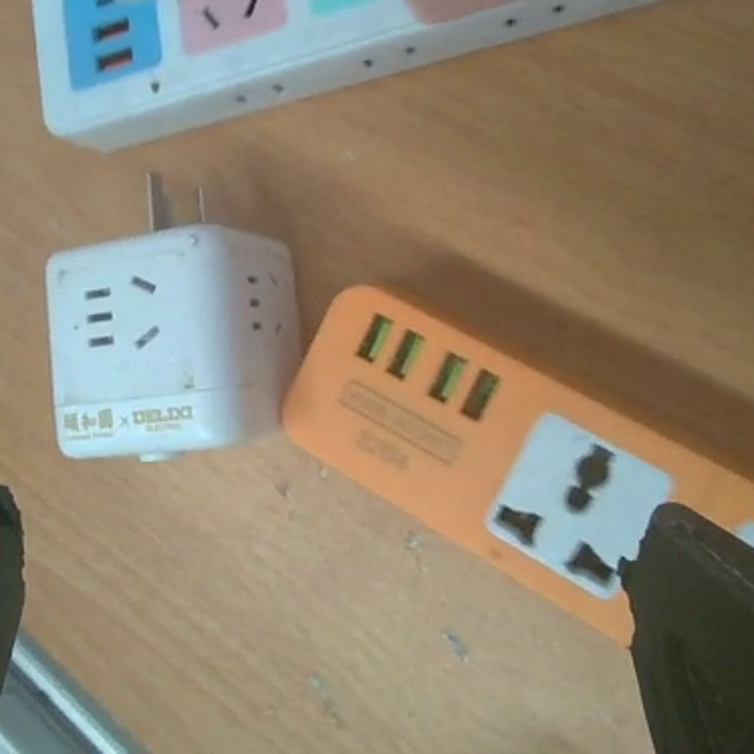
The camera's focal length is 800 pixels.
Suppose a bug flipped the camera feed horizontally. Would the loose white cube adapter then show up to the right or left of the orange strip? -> right
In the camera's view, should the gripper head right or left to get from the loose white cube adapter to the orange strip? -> right
